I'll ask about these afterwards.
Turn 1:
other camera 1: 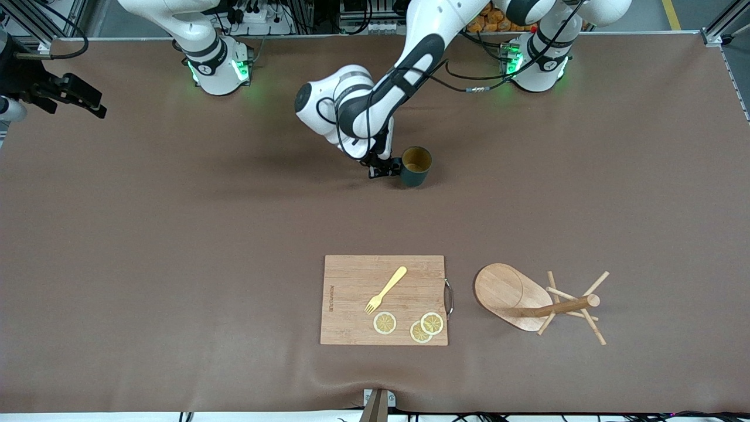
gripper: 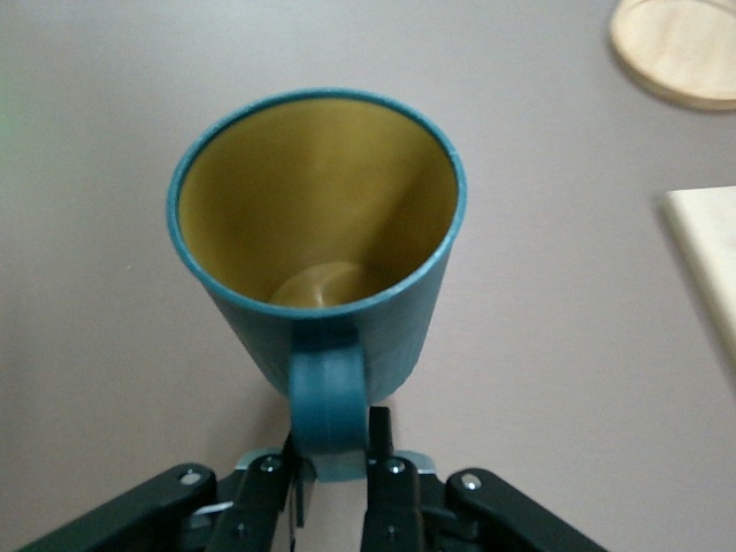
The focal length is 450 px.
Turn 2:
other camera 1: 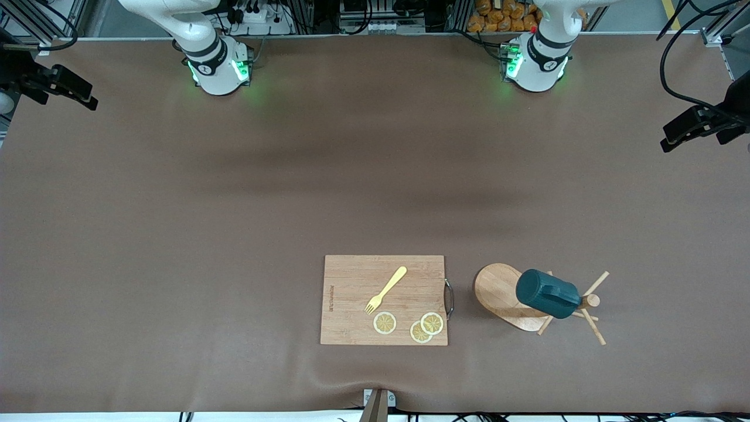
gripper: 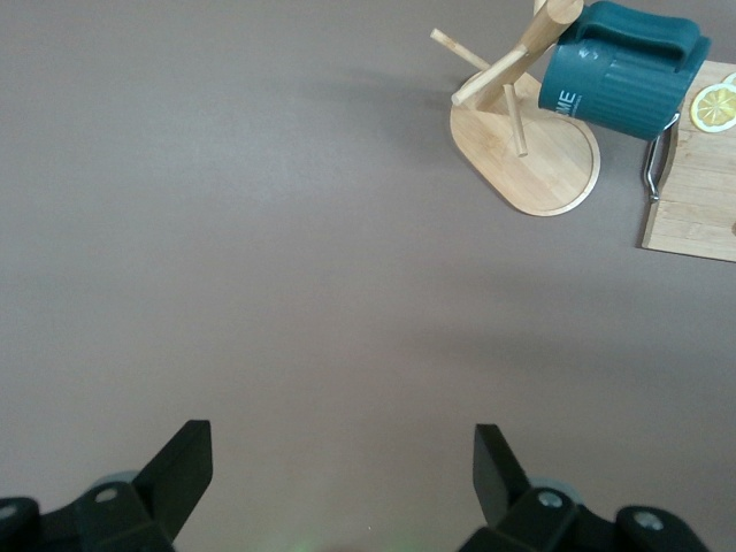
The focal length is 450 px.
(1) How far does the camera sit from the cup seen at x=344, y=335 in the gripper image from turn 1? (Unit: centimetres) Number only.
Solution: 10.9
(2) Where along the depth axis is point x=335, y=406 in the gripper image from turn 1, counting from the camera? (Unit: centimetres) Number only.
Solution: 10.4
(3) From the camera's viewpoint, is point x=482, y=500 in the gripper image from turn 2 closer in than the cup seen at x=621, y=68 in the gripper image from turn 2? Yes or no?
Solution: yes
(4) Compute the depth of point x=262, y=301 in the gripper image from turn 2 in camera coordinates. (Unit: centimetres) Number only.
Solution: 64.7
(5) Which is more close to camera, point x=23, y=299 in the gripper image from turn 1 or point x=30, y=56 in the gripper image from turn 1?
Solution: point x=23, y=299 in the gripper image from turn 1
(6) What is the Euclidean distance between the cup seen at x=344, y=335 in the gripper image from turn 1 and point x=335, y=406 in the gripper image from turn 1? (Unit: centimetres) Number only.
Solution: 1.7
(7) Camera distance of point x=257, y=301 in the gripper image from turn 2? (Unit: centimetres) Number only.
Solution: 64.7
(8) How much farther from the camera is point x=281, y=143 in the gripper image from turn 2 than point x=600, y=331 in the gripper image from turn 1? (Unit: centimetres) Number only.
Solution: 34.9
